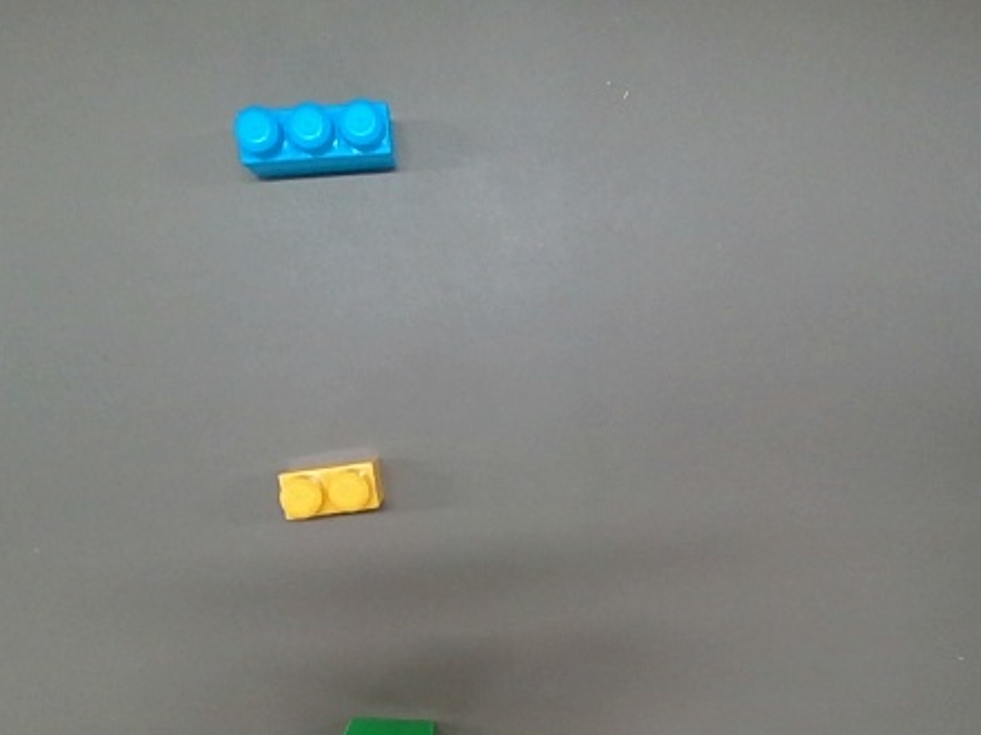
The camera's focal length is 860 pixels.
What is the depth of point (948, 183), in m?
0.599
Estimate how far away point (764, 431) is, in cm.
61.8
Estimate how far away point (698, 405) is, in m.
0.613
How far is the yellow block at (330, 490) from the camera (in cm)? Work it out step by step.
Real size ≈ 6.6 cm
Endpoints: (280, 497), (381, 484)
Size in the image = √((381 − 280)² + (497 − 484)²) = 102 px
Depth = focal length × real size ÷ size in the image = 860 × 6.6 ÷ 102 = 55.6 cm
